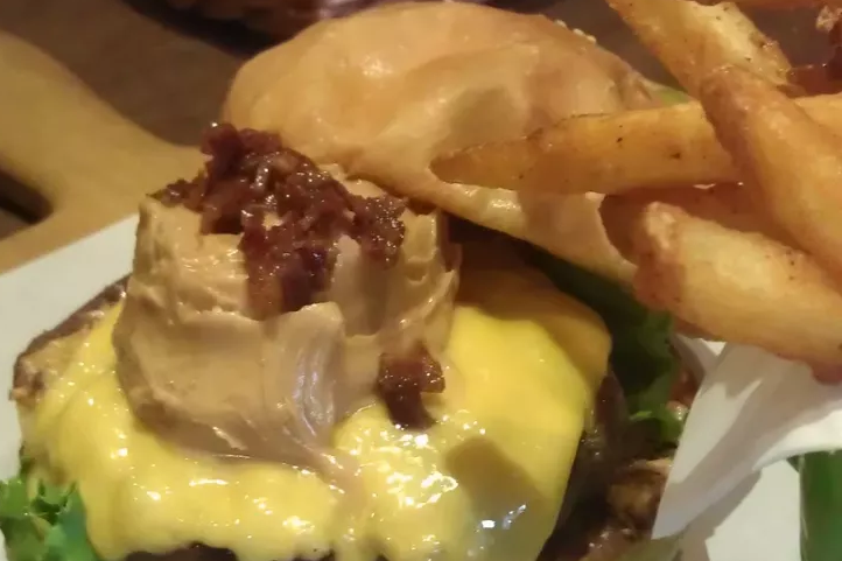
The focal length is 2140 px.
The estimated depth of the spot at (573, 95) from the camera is thirty-nine centimetres.
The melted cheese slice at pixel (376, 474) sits thirty-five centimetres from the camera.
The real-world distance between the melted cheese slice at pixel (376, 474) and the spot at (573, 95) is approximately eight centimetres.
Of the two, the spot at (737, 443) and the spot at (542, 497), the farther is the spot at (542, 497).
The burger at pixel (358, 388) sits thirty-six centimetres from the camera.
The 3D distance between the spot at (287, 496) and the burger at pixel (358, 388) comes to two centimetres.
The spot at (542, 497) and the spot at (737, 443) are eight centimetres apart.
